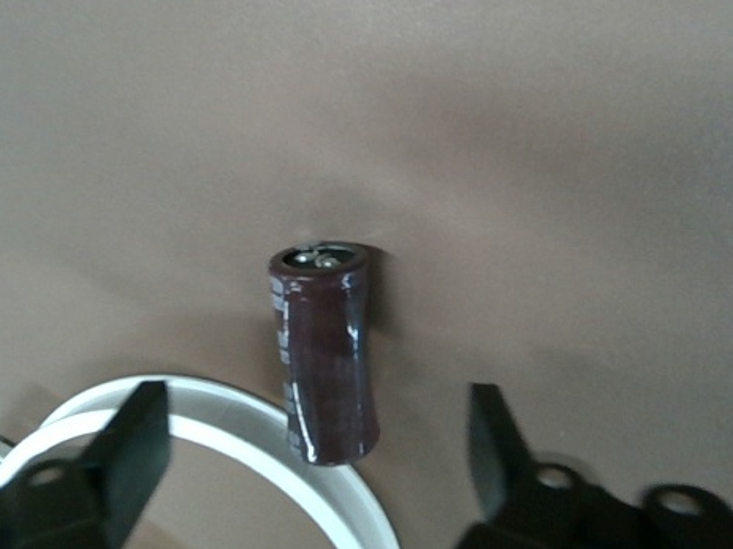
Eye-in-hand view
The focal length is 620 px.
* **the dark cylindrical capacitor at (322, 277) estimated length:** 6.6 cm
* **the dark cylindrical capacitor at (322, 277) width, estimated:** 2.5 cm
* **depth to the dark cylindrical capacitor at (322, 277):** 17.3 cm
